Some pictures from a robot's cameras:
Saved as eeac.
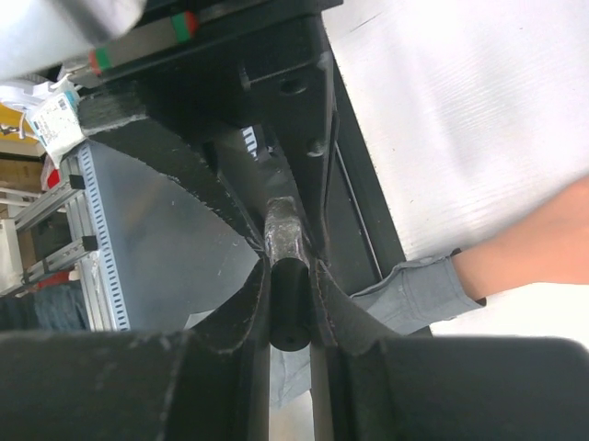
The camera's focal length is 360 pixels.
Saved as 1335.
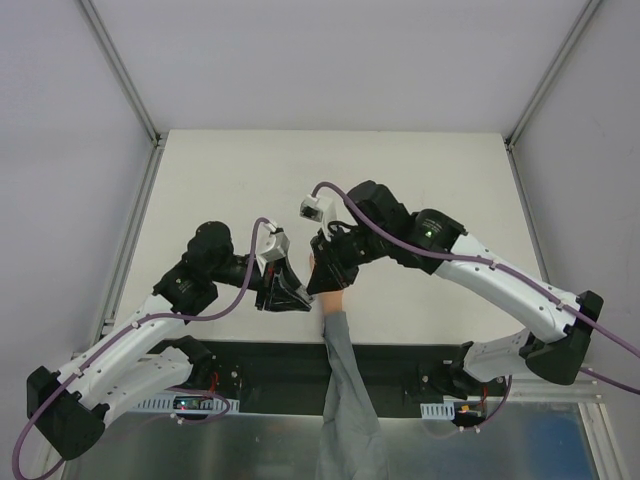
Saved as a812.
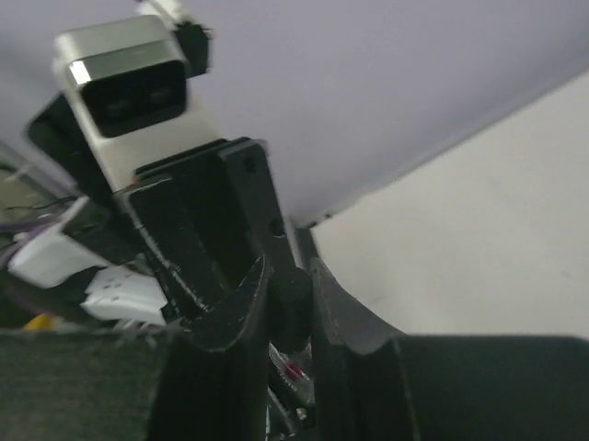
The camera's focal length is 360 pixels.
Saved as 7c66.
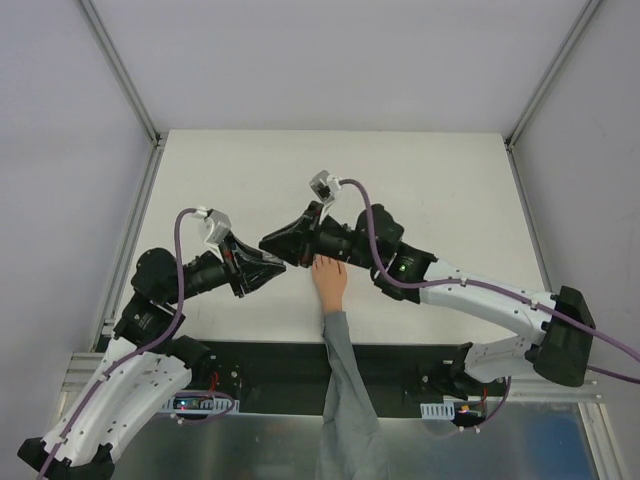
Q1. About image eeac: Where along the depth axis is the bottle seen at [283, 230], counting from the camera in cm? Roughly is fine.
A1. Around 16 cm.

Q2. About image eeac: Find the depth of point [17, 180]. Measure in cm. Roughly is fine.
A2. The depth is 224 cm.

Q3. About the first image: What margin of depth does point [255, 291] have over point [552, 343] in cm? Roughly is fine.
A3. Estimated 7 cm.

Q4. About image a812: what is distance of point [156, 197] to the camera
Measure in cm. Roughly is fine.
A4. 15 cm, roughly.

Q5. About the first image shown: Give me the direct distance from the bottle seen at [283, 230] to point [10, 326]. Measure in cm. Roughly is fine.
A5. About 105 cm, straight-line.

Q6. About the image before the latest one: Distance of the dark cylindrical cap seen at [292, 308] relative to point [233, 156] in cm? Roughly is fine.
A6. About 8 cm, straight-line.

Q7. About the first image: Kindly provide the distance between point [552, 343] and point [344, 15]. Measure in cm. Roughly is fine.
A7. ~47 cm

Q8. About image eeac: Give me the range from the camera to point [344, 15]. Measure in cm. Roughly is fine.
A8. 42 cm or so.

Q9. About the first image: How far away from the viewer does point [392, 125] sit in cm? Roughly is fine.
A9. Somewhere near 39 cm.

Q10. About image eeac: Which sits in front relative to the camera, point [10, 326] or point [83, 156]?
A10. Point [83, 156] sits closer.

